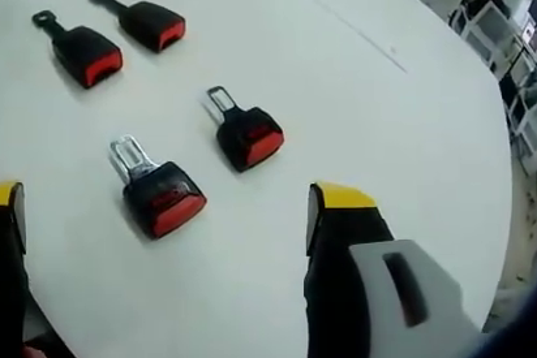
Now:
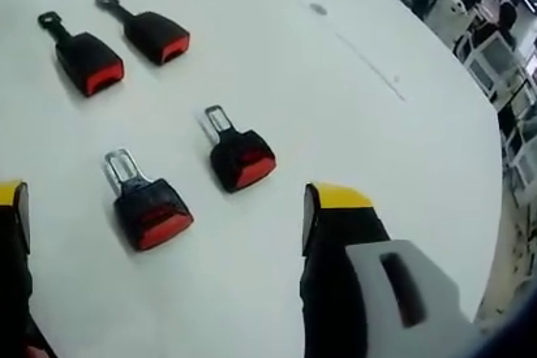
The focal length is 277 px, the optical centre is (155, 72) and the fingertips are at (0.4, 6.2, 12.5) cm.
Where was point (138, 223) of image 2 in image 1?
[149, 208]
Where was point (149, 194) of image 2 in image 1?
[158, 178]
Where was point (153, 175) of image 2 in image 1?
[160, 159]
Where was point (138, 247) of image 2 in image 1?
[152, 234]
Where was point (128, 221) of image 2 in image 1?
[139, 208]
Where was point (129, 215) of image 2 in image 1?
[139, 201]
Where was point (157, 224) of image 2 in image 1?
[169, 208]
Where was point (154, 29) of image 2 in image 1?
[149, 17]
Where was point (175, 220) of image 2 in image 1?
[188, 202]
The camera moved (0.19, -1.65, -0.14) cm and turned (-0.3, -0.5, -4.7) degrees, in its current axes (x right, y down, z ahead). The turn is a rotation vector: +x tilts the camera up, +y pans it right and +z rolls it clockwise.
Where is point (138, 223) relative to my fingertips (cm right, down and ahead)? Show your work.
In image 1: (149, 208)
Lens distortion: too large to triangulate
Depth by eye ≈ 18.1 cm
Right of the camera ≈ -1.3 cm
Down from the camera ≈ 11.0 cm
Offset = (right, down, depth) − fingertips = (-1.3, 11.0, 18.1) − (0.4, 6.2, 12.5) = (-1.7, 4.8, 5.6) cm
If I closed now, would that point be between the fingertips? no
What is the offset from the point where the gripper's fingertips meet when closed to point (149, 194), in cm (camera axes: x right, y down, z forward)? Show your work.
In image 1: (158, 178)
Lens distortion: too large to triangulate
Depth by eye ≈ 19.8 cm
Right of the camera ≈ -0.5 cm
Down from the camera ≈ 9.4 cm
Offset = (right, down, depth) − fingertips = (-0.5, 9.4, 19.8) − (0.4, 6.2, 12.5) = (-0.9, 3.2, 7.3) cm
If I closed now, would that point be between the fingertips? no
